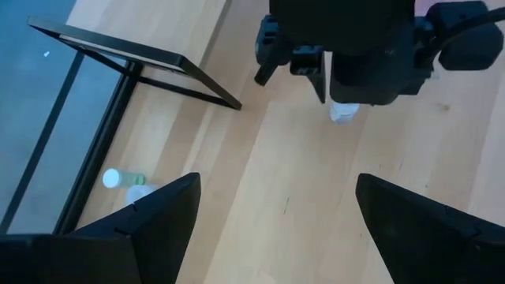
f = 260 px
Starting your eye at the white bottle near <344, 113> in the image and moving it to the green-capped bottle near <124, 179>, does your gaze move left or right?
left
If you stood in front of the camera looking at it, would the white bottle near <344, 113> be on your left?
yes
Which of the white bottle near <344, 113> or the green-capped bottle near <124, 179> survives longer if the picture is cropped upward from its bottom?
the white bottle
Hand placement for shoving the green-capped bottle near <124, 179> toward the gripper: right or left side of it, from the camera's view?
left
